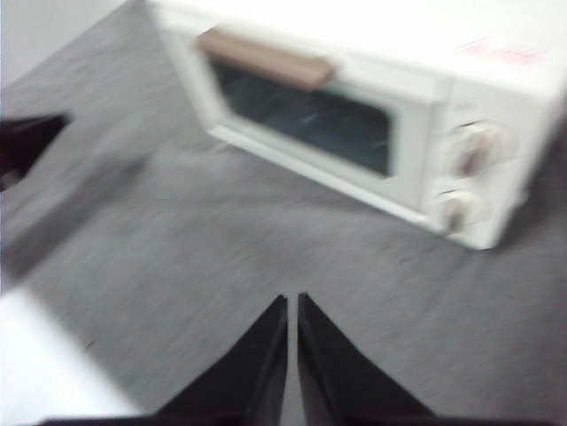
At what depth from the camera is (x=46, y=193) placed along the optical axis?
56.1 cm

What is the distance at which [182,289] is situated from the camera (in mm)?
432

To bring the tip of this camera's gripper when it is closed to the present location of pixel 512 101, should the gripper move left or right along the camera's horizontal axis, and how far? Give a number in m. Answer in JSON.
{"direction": "right", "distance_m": 0.129}

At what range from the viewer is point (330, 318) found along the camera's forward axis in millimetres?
384

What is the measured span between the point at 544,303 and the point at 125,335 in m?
0.402

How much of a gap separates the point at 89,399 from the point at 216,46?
350mm

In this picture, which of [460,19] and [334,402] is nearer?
[334,402]

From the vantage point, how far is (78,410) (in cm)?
38.1

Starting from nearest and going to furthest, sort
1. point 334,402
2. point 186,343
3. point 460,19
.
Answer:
point 334,402, point 460,19, point 186,343

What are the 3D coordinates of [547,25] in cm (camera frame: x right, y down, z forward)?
(16.1, -11.7, 25.0)

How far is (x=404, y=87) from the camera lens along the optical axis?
27.8 cm

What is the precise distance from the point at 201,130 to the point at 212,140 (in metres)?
0.030

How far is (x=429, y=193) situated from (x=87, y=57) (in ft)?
2.276

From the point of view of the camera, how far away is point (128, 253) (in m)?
0.474

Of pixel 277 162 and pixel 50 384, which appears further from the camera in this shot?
pixel 277 162

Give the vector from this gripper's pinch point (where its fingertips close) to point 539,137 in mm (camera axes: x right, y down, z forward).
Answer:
(152, -76, 124)

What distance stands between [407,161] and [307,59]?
0.381 feet

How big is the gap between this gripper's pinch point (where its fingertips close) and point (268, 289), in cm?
29.5

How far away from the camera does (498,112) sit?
24.7 centimetres

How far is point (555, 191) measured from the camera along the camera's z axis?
41.1 centimetres

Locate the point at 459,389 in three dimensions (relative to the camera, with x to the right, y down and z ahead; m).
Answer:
(0.139, 0.146, 0.330)

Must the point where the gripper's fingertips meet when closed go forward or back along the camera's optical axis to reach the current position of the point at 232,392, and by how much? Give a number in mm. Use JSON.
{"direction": "back", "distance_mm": 51}

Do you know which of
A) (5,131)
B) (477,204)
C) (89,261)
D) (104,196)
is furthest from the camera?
(104,196)

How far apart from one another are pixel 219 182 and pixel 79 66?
43.8 cm

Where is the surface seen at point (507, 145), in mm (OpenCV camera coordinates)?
(140, -43, 260)

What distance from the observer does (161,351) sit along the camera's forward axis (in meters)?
0.398

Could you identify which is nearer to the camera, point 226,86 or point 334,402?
point 334,402
